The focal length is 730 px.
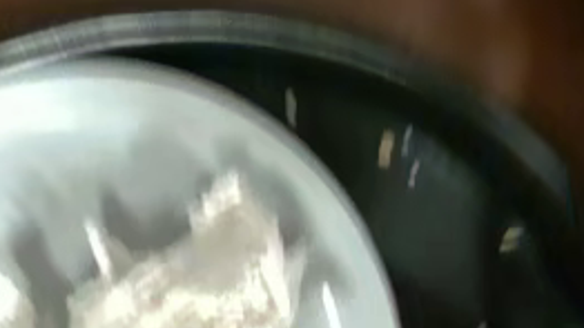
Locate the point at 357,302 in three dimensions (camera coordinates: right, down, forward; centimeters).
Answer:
(1.9, 4.2, 22.4)

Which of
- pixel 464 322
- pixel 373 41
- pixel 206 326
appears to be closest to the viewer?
pixel 206 326

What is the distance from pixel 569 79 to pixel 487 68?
3.9 cm

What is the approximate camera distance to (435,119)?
25.3 centimetres

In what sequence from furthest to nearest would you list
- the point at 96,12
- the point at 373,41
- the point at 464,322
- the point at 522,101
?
1. the point at 522,101
2. the point at 464,322
3. the point at 373,41
4. the point at 96,12

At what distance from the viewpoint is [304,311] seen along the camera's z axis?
0.23 meters

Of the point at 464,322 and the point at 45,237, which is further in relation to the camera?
the point at 464,322

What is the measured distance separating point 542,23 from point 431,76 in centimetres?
7.6

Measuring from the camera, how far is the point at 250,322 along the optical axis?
0.18 m

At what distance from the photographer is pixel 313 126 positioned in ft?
0.77

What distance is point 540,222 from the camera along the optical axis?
0.28 m

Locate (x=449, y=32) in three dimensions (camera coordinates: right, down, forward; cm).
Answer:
(5.3, -4.6, 27.4)

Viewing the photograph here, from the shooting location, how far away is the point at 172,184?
0.678 feet

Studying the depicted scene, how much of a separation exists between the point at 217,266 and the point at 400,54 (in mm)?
93

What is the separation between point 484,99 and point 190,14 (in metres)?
0.11

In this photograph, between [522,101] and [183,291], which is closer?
[183,291]

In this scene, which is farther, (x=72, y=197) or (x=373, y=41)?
(x=373, y=41)

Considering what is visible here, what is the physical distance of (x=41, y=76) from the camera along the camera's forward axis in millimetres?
174

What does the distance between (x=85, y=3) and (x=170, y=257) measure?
78 millimetres

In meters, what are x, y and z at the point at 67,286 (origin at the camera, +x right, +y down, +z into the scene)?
(-0.061, 0.034, 0.191)

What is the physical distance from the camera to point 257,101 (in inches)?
8.83

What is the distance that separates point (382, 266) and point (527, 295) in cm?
6.4

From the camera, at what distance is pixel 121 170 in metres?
0.20
